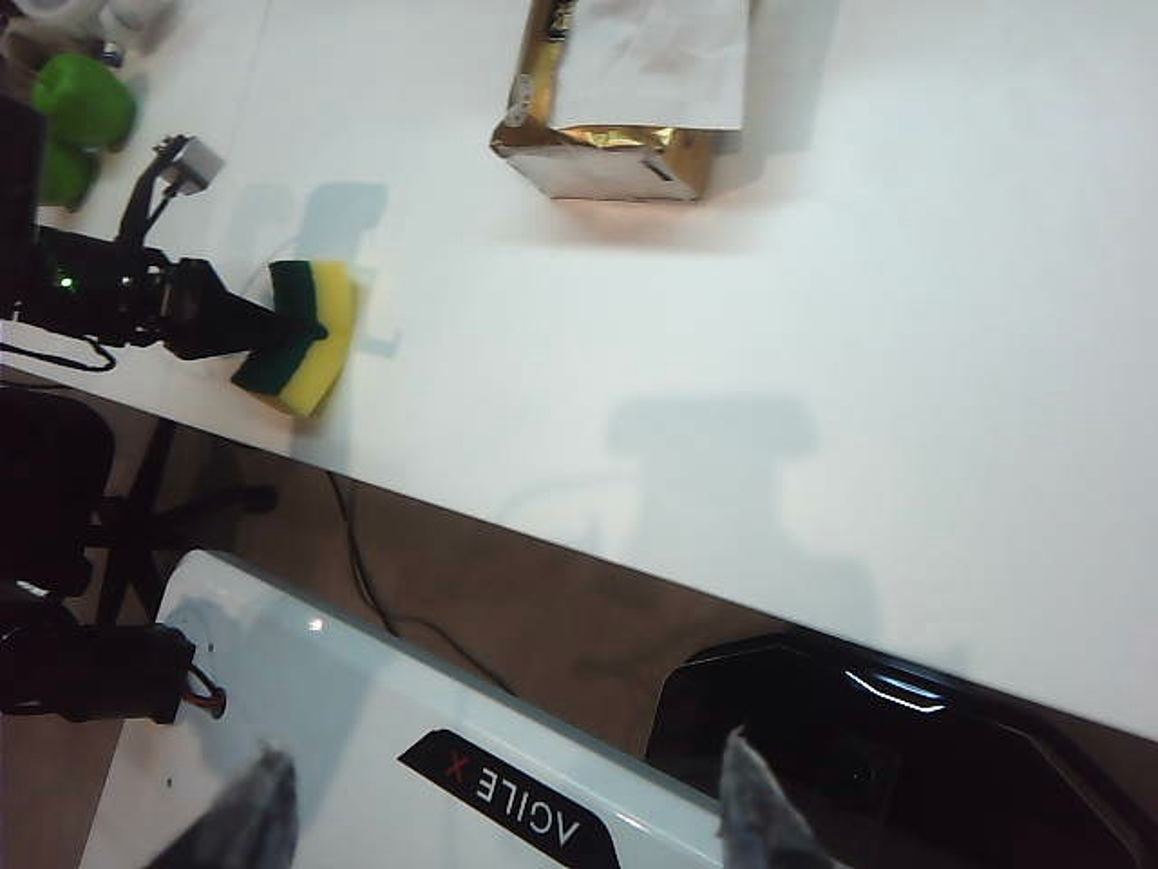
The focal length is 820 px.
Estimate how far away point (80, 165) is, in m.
0.814
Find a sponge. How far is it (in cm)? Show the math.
Position in the image: (292, 375)
Edge pixels: (276, 406), (325, 261)
Apparent span = √((325 - 276)² + (406 - 261)²) = 153 px
Real span ≈ 10.1 cm
Distance = focal length · real span / apparent span = 820 · 10.1 / 153 = 54.1 cm
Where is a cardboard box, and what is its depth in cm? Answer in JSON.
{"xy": [576, 162], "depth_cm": 38.8}
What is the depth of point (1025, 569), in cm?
28.7
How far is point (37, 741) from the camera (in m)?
2.378
